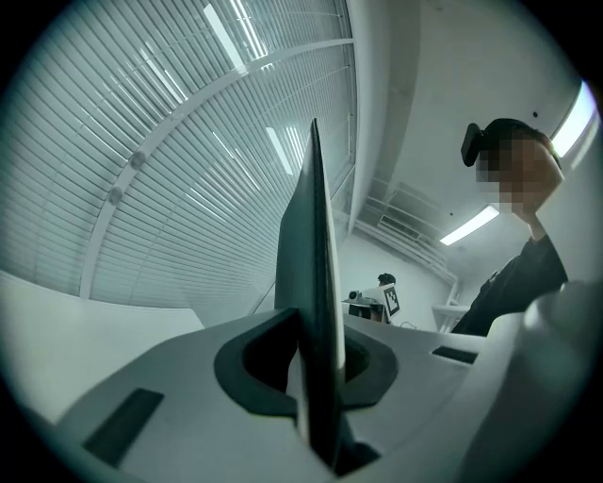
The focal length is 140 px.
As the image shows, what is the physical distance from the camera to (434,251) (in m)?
3.403

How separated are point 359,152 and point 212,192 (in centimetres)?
186.4

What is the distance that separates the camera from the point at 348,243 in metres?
4.262

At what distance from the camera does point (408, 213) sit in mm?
3314

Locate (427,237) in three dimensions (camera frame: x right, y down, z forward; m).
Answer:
(3.863, -0.133, 3.556)

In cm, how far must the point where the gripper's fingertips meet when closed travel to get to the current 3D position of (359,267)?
432.4

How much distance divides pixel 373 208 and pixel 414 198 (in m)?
1.297

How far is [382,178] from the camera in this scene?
316.2cm

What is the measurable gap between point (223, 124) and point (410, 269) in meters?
5.388

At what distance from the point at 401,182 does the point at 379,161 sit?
0.758 metres

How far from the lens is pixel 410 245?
143.10 inches

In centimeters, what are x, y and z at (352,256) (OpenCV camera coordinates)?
(153.4, 44.0, 413.8)

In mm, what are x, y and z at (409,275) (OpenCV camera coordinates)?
(3448, 1105, 3874)

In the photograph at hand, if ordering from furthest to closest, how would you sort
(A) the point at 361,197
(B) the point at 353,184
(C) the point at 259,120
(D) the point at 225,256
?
(A) the point at 361,197
(B) the point at 353,184
(D) the point at 225,256
(C) the point at 259,120

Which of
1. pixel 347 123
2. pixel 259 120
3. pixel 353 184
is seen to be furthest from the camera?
pixel 353 184

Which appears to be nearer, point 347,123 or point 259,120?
point 259,120

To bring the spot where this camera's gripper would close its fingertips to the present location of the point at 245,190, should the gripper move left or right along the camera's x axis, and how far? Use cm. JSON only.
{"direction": "left", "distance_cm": 31.2}

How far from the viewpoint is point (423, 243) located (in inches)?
139.84

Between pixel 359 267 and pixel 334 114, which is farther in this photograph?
pixel 359 267

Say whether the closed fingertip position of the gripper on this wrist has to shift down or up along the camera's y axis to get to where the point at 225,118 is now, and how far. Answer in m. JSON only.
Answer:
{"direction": "up", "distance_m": 0.537}

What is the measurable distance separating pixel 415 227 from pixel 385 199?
134.2cm

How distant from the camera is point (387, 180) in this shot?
3106mm

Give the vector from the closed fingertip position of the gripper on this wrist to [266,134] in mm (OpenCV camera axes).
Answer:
(-189, -597, 501)

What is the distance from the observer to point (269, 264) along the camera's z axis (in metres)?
1.352

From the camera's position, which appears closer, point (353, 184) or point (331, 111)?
point (331, 111)

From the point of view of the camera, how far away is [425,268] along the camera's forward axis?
388.9 centimetres

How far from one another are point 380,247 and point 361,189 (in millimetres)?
2378
